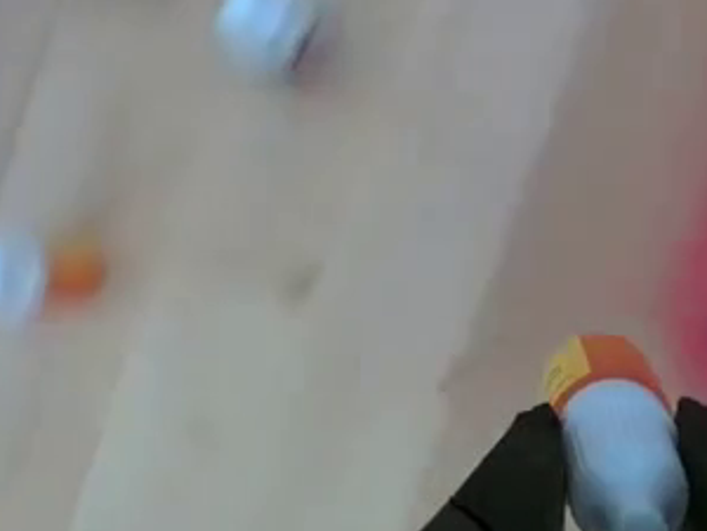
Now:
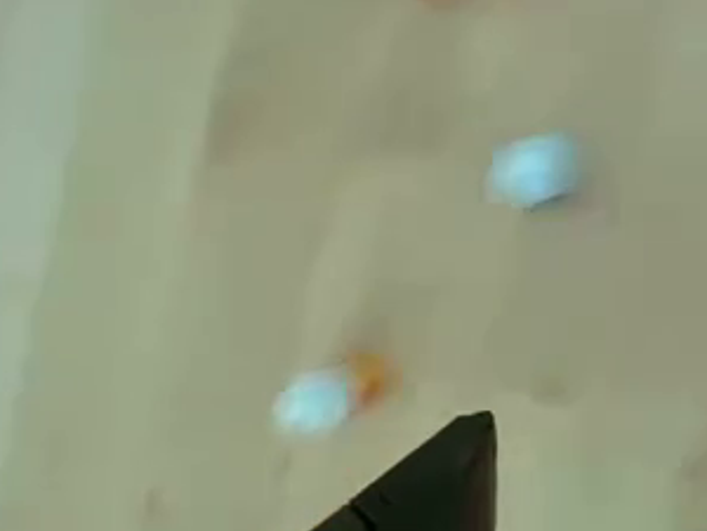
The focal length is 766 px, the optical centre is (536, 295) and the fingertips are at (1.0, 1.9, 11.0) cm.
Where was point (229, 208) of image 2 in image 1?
out of view
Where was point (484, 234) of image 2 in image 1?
[221, 97]
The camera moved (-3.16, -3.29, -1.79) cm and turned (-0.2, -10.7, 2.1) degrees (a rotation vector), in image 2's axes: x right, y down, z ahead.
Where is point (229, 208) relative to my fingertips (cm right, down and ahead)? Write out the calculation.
In image 1: out of view, so can't triangulate
Estimated depth: about 25.8 cm
Right of the camera = (x - centre x) * depth / focal length = (229 - 536) * 25.8 / 766 = -10.3 cm
Down from the camera = (y - centre y) * depth / focal length = (208 - 295) * 25.8 / 766 = -2.9 cm
From the fingertips = (right, down, depth) - fingertips = (-10.3, -2.9, 25.8) - (1.0, 1.9, 11.0) = (-11.3, -4.8, 14.8) cm
If I closed now, would that point be between the fingertips? no
